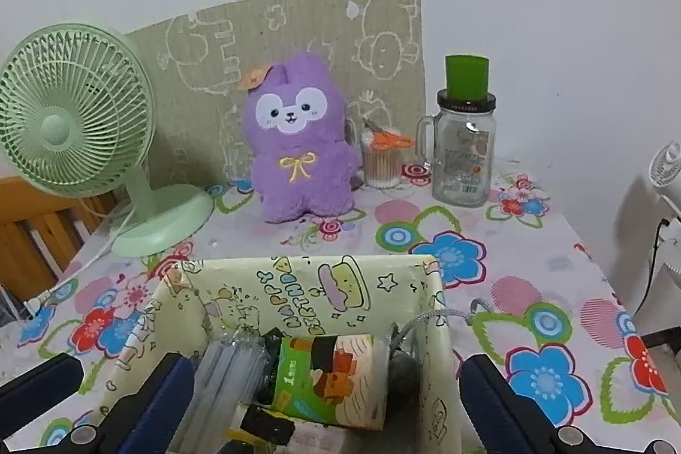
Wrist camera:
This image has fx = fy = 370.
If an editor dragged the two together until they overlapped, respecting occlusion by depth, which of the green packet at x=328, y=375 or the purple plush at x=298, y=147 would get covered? the purple plush
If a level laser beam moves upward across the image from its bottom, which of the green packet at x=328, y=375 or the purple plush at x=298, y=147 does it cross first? the green packet
